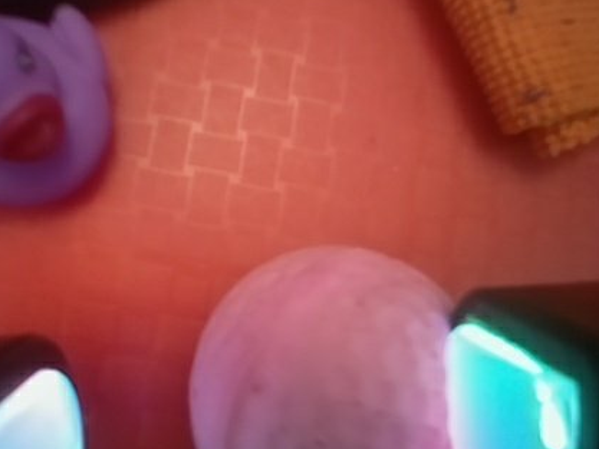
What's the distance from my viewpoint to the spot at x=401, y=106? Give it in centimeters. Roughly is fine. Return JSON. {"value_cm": 9}
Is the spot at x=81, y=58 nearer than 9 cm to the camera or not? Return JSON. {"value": true}
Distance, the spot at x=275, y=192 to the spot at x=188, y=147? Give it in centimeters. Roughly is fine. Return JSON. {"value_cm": 2}
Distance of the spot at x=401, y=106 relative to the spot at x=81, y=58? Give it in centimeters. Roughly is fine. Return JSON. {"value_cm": 6}
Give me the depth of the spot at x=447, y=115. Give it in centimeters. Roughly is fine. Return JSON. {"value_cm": 9}
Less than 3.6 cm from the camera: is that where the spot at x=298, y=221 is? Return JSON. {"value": false}
